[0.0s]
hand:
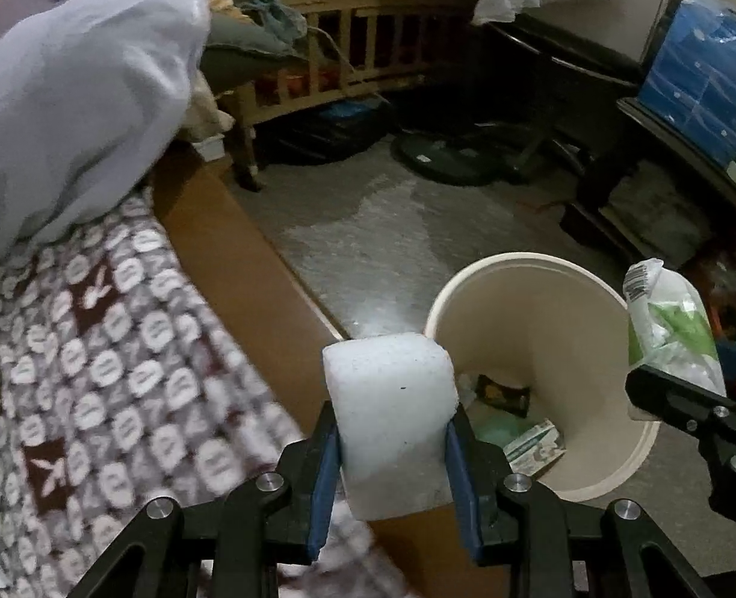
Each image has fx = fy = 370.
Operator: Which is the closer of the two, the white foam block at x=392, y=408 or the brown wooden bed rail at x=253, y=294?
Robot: The white foam block.
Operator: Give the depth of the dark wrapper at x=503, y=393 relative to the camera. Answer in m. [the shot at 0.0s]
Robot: 0.528 meters.
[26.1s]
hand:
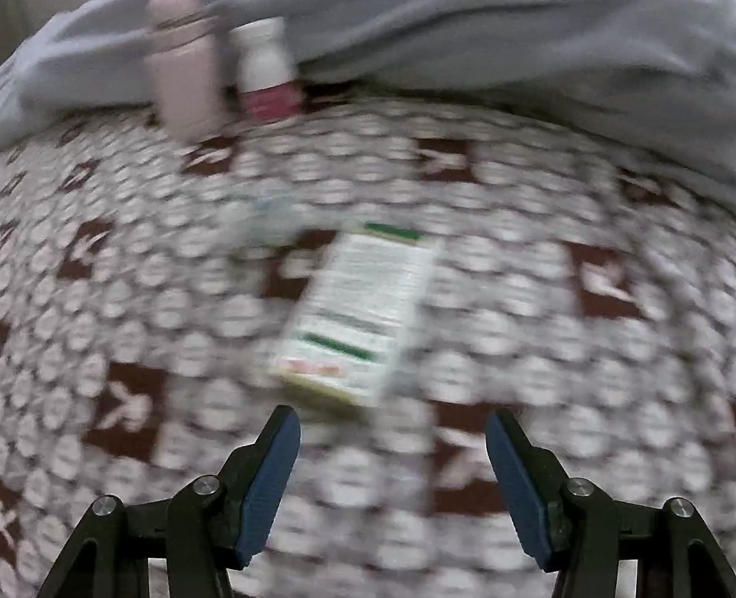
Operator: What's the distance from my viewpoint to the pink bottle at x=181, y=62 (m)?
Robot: 0.254 meters.
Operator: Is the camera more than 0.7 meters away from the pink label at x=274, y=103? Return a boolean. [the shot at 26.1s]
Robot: False
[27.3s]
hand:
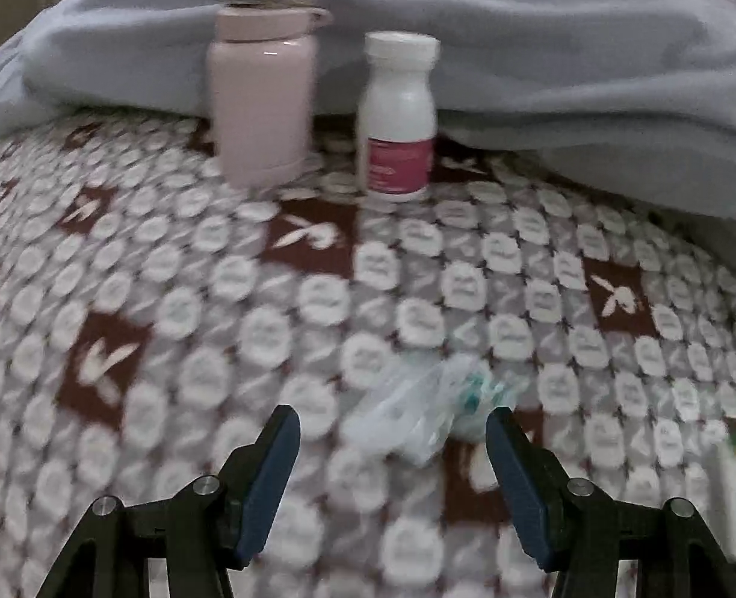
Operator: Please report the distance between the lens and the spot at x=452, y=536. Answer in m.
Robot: 0.126 meters.
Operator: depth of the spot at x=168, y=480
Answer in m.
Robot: 0.127 meters.
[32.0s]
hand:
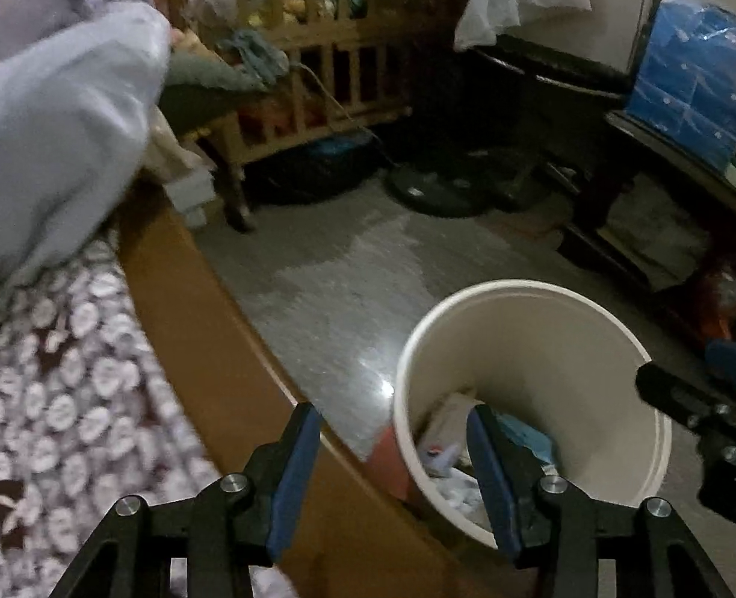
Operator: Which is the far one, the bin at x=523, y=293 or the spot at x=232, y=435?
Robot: The bin at x=523, y=293.
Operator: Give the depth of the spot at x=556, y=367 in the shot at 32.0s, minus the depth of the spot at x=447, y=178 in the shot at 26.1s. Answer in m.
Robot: 0.133 meters.
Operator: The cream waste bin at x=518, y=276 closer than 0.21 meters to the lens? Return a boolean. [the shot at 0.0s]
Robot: False
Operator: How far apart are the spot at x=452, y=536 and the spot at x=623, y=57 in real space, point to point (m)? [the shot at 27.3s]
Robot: 0.266 meters.
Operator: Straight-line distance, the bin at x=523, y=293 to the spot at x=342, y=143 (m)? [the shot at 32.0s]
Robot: 0.824 meters.
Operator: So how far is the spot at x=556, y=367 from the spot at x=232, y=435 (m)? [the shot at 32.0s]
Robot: 0.372 meters.
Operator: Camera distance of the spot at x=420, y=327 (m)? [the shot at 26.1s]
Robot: 0.199 meters.
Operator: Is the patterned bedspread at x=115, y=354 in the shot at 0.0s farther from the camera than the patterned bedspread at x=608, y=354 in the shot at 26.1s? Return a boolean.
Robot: True
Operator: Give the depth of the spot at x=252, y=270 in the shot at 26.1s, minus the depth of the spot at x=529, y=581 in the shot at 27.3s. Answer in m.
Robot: 0.117 meters.
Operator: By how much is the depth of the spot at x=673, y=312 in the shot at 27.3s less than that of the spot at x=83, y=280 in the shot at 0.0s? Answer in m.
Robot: 0.050 meters.
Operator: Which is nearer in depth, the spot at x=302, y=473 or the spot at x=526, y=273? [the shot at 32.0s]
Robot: The spot at x=302, y=473.
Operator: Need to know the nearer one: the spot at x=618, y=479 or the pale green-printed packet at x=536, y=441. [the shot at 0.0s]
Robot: The spot at x=618, y=479.
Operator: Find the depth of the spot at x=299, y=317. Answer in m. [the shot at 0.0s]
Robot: 0.233 meters.
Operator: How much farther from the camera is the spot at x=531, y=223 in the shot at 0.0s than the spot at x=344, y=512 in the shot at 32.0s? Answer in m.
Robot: 0.805 meters.
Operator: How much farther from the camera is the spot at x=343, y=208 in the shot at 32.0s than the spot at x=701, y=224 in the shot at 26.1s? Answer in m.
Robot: 0.854 meters.
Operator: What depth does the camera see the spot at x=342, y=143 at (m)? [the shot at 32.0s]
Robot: 1.006 meters.
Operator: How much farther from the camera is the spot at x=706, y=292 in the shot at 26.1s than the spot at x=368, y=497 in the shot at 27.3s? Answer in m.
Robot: 0.050 meters.
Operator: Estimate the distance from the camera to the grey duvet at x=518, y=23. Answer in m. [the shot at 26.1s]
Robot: 0.202 meters.
